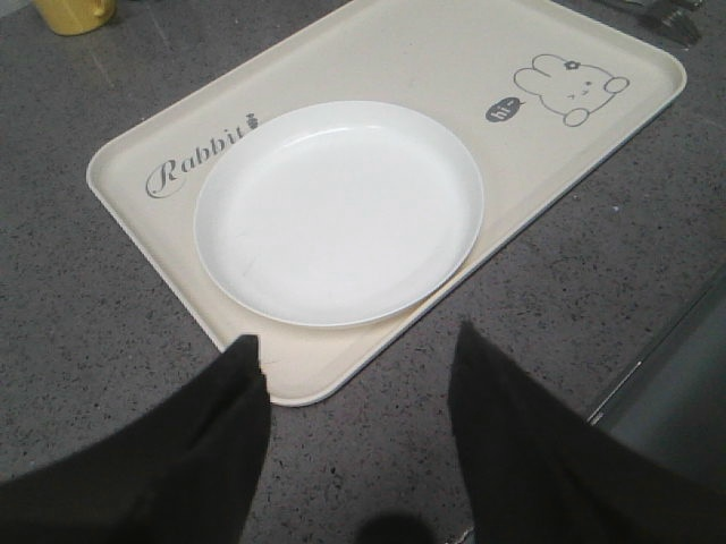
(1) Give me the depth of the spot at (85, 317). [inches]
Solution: ~13.5 inches.
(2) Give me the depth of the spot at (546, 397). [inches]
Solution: ~3.6 inches.
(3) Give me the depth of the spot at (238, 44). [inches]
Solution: ~19.5 inches.
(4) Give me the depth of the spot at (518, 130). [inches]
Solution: ~15.5 inches.
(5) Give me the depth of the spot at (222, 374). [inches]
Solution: ~3.8 inches.
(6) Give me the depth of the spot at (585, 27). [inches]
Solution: ~17.7 inches.
